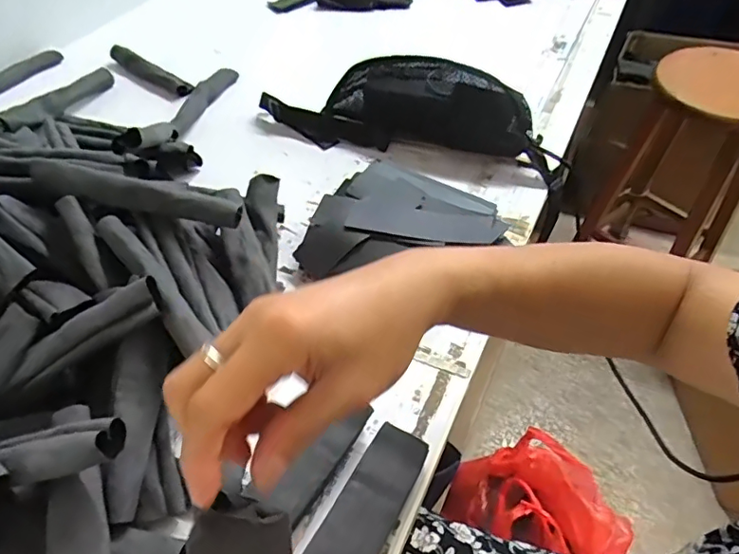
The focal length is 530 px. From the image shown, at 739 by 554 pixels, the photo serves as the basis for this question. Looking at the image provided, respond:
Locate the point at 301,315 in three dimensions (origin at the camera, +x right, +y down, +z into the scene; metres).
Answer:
(-0.030, 0.017, 0.233)

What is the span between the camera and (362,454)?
17.12 inches

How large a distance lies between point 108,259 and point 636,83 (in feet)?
4.67

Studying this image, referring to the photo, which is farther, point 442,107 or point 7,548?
point 442,107

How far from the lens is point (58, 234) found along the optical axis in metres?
0.48

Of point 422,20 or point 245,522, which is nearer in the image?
point 245,522

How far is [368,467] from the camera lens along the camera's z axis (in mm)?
411

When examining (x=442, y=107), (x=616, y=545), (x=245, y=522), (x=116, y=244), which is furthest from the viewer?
(x=616, y=545)

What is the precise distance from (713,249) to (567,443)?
711mm

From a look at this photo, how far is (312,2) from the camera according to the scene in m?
1.03

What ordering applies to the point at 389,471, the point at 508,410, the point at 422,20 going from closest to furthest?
the point at 389,471, the point at 422,20, the point at 508,410

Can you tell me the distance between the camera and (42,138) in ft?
2.09

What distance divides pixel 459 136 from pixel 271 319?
562 millimetres

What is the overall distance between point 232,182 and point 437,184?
271mm

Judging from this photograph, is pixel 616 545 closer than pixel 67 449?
No

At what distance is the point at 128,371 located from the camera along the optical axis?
416 mm

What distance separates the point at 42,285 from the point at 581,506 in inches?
33.16

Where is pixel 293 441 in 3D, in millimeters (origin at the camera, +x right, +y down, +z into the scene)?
(-34, 74, 238)

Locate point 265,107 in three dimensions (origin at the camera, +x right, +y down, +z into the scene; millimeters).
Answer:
(-148, -241, 757)

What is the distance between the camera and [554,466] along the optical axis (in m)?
0.93

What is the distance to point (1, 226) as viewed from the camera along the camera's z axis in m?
0.47

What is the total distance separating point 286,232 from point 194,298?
17.5cm

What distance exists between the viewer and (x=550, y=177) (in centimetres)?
66.3
